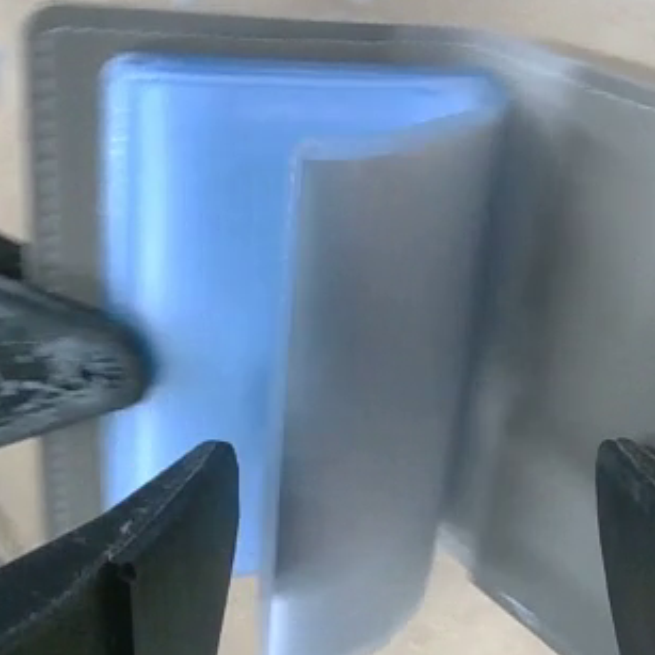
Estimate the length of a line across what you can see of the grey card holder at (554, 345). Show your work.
Real size ≈ 11.3 cm
Edges: (480, 584), (637, 81)
Size in the image = √((637 − 480)² + (584 − 81)²) = 527 px
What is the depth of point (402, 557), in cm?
17.7
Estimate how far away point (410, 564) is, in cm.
18.0
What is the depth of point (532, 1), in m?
0.174
